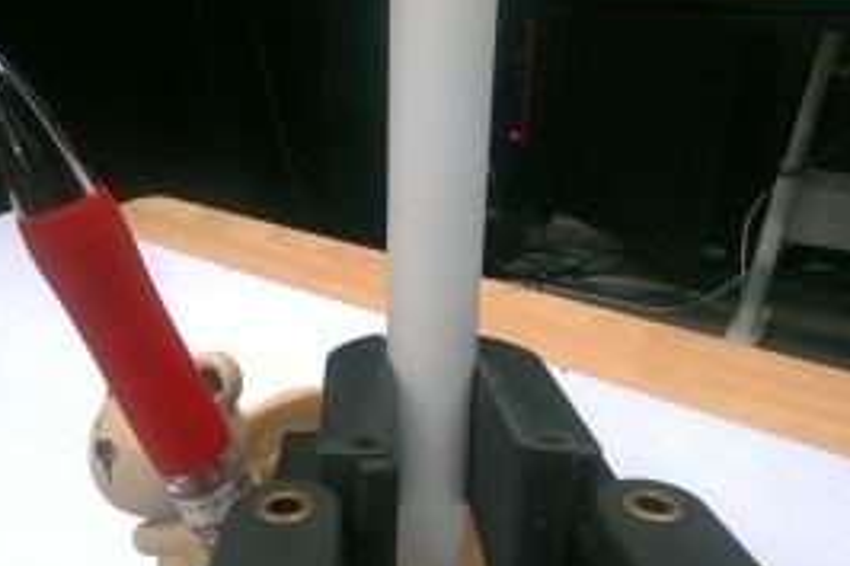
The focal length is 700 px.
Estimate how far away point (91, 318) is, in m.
0.083
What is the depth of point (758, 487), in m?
0.236
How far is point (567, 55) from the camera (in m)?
1.775
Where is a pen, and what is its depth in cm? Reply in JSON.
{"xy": [68, 219], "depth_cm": 7.7}
